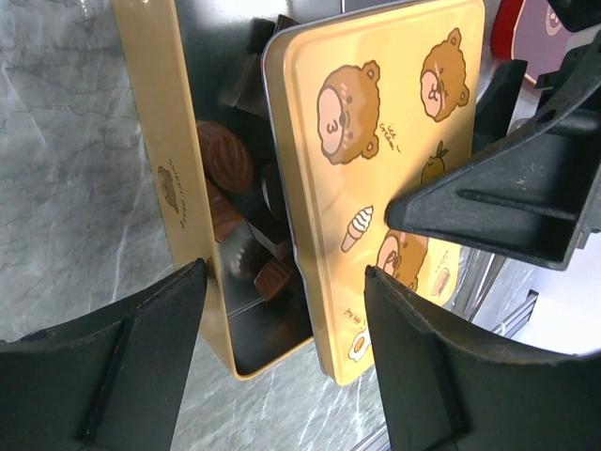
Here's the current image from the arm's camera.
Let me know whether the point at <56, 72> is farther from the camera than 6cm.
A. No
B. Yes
B.

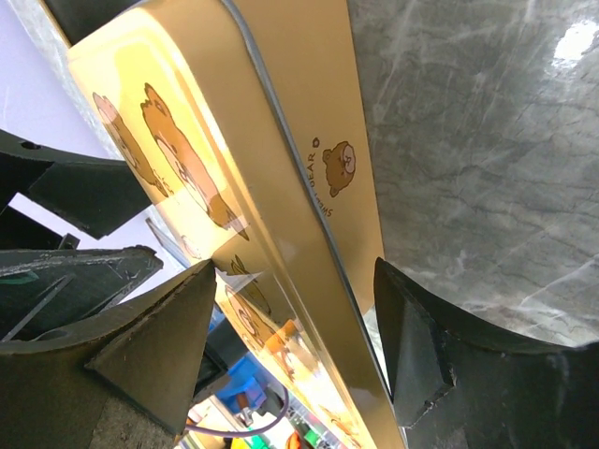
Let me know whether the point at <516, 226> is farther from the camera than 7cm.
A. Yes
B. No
A.

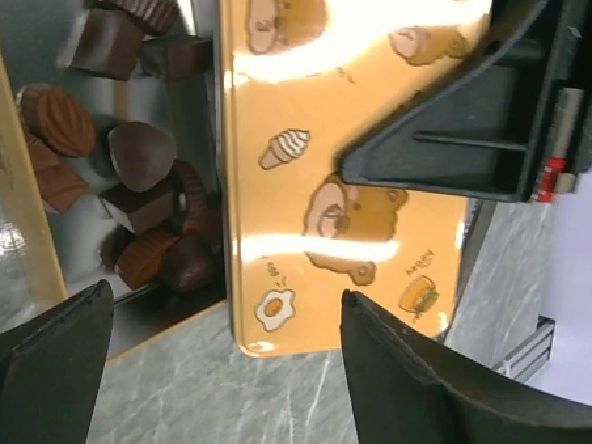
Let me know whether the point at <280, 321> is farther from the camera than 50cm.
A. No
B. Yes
A.

